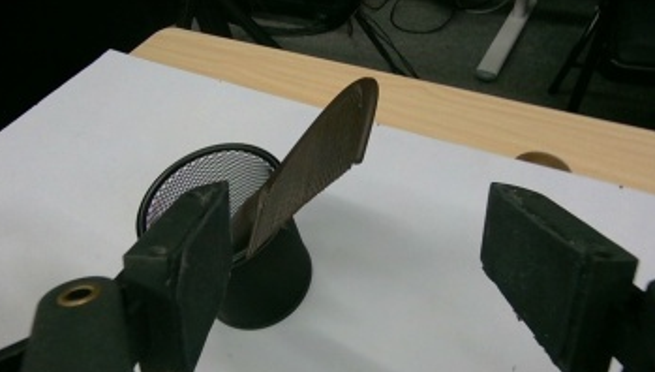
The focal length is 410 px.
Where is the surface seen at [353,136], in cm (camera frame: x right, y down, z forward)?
(0.9, -1.6, 13.4)

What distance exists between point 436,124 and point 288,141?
0.488ft

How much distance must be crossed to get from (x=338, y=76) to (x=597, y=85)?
3.781 feet

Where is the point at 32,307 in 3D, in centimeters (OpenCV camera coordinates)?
(-23.3, 9.6, 31.9)

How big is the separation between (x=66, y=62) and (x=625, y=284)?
1.487 metres

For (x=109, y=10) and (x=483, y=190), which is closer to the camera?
(x=483, y=190)

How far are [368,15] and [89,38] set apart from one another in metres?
1.034

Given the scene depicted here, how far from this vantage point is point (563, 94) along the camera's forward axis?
125.4 cm

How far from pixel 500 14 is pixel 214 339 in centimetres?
166.9

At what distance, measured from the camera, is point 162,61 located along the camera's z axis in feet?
1.799

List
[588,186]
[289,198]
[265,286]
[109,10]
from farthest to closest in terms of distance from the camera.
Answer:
[109,10] > [588,186] > [265,286] > [289,198]

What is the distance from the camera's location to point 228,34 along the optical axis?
156.0 centimetres

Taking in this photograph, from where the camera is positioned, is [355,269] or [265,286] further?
[355,269]

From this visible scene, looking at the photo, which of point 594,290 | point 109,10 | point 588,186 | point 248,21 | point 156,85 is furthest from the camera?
point 248,21

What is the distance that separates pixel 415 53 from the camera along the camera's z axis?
1479 millimetres

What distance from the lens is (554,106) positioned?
1.233 meters

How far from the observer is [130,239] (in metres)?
0.346

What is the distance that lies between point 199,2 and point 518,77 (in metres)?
1.125

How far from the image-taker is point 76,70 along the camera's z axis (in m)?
1.263

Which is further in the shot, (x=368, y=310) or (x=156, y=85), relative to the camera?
(x=156, y=85)

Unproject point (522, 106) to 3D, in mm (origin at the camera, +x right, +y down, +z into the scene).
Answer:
(196, -80, 410)

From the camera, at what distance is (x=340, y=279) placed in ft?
0.982

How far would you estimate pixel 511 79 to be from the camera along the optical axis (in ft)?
4.360
